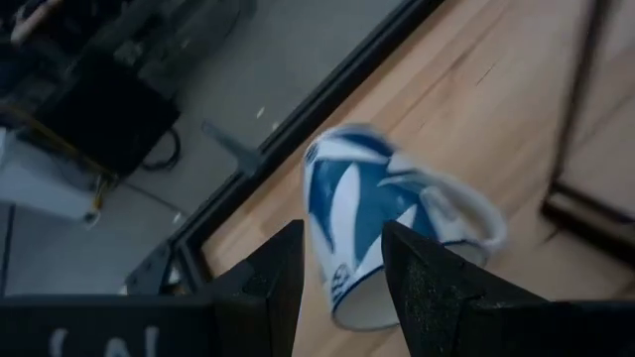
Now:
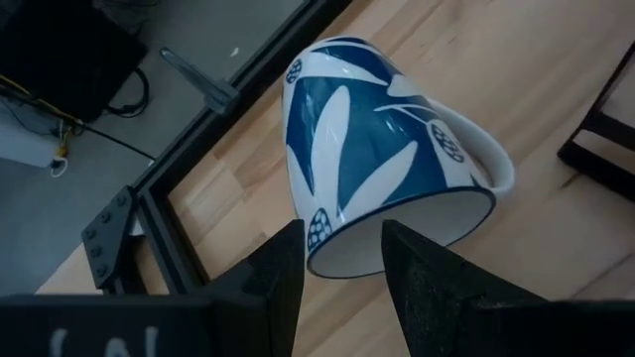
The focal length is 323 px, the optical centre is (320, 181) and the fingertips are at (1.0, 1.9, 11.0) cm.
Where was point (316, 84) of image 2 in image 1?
[331, 164]
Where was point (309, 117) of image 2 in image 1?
[326, 190]
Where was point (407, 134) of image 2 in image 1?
[408, 201]
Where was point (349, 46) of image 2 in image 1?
[356, 134]
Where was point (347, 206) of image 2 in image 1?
[362, 262]
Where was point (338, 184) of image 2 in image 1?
[355, 243]
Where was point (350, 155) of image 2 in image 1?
[363, 219]
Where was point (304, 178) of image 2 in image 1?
[325, 238]
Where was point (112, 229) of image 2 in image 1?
[152, 276]
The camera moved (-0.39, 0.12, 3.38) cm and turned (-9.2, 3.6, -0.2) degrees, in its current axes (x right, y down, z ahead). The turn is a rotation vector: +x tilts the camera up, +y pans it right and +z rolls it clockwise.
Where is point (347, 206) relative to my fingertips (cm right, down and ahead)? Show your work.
In image 1: (362, 262)
Lens distortion: small
Without the rotation = (362, 262) rotated by (9.2, -3.6, 0.2) degrees = (340, 208)
Parallax in x = 340 - 347 = -7 px, too small to triangulate
Depth by eye ≈ 11.6 cm
Right of the camera = (x - centre x) · depth / focal length = (347 - 320) · 11.6 / 323 = 1.0 cm
Down from the camera = (y - centre y) · depth / focal length = (206 - 181) · 11.6 / 323 = 0.9 cm
Offset = (right, down, depth) - fingertips = (1.0, 0.9, 11.6) - (1.0, 1.9, 11.0) = (0.0, -1.0, 0.6) cm
Between the fingers? maybe
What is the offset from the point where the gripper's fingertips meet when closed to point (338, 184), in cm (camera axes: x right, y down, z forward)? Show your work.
In image 1: (355, 243)
Lens distortion: small
Without the rotation = (355, 243) rotated by (9.2, -3.6, 0.2) degrees = (334, 190)
Parallax in y = 190 - 184 = 6 px, too small to triangulate
Depth by eye ≈ 12.1 cm
Right of the camera = (x - centre x) · depth / focal length = (338 - 320) · 12.1 / 323 = 0.7 cm
Down from the camera = (y - centre y) · depth / focal length = (184 - 181) · 12.1 / 323 = 0.1 cm
Offset = (right, down, depth) - fingertips = (0.7, 0.1, 12.1) - (1.0, 1.9, 11.0) = (-0.3, -1.8, 1.1) cm
Between the fingers? no
